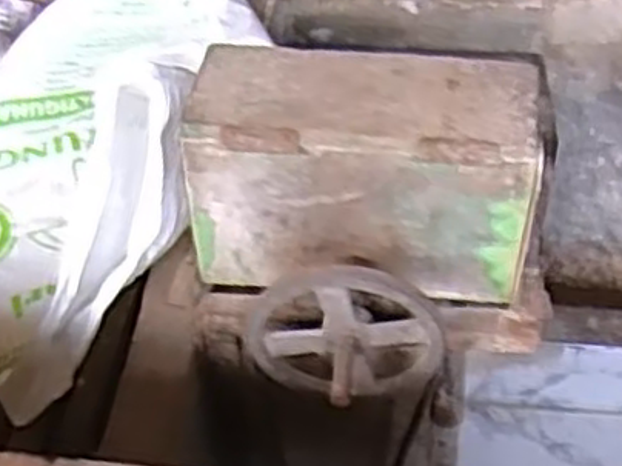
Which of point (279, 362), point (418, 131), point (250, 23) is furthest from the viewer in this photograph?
point (250, 23)

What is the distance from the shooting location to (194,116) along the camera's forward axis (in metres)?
0.996

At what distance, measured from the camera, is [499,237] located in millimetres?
1037

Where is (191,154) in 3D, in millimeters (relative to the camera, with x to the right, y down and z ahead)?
(-118, -78, 1008)

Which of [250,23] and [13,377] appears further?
[250,23]

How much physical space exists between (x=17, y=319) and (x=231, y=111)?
43.3 centimetres

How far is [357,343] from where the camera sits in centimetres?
104.5

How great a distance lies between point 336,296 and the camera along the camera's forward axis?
992 millimetres

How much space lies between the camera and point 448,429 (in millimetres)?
1215

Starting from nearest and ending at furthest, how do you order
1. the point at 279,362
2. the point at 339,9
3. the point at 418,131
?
the point at 418,131
the point at 279,362
the point at 339,9

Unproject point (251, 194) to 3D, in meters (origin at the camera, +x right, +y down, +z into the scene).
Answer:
(-0.061, -0.040, 1.045)

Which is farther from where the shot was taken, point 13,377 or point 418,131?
point 13,377

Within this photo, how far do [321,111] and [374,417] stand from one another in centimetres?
41.8

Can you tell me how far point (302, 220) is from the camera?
1058 mm

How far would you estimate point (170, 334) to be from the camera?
3.753ft

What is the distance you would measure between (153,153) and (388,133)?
29.3 centimetres

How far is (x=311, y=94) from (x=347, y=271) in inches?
7.21

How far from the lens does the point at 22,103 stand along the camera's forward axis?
4.860 ft

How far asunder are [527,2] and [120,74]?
83.4 cm

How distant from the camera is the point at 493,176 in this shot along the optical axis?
0.978 m

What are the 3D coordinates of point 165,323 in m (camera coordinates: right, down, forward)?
(-0.164, 0.103, 1.144)

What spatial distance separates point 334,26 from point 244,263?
30.57 inches

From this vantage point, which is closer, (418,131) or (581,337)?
(418,131)
